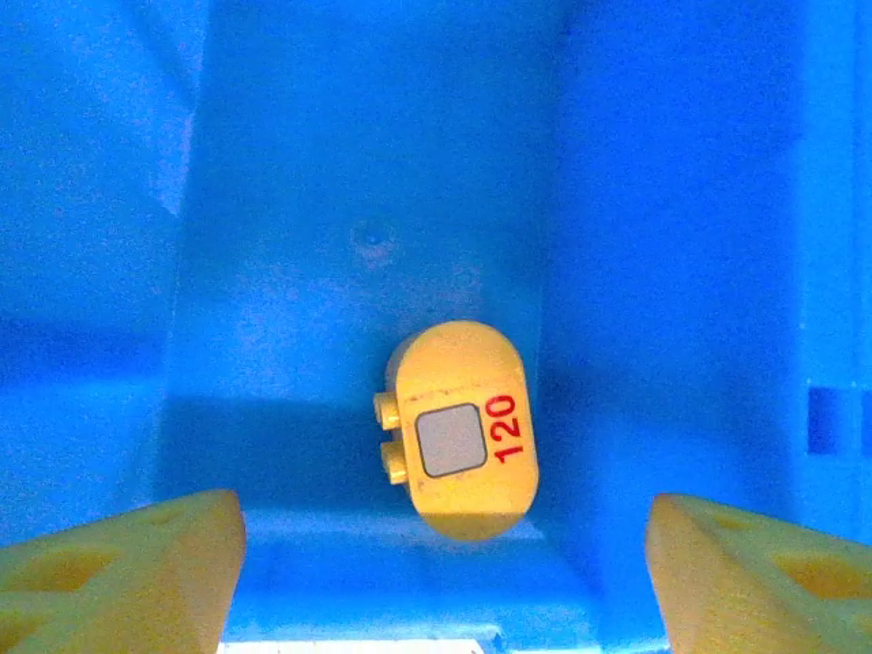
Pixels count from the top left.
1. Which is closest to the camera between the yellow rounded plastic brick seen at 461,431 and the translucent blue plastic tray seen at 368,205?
yellow rounded plastic brick
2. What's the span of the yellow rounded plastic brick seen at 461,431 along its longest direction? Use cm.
6
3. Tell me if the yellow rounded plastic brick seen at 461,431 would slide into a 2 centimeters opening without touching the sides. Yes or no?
no
